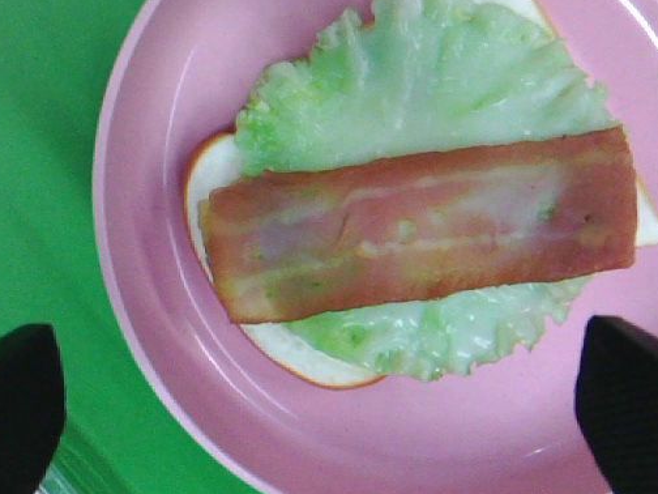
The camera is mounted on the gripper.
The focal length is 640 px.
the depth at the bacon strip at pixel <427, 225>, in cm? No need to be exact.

~18 cm.

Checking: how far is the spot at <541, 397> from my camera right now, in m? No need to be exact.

~0.23 m.

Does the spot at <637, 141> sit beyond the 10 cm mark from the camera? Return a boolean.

True

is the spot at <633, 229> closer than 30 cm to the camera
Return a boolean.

True

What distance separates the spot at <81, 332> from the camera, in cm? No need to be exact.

~23 cm.

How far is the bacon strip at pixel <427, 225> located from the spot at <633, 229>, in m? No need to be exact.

~0.06 m.

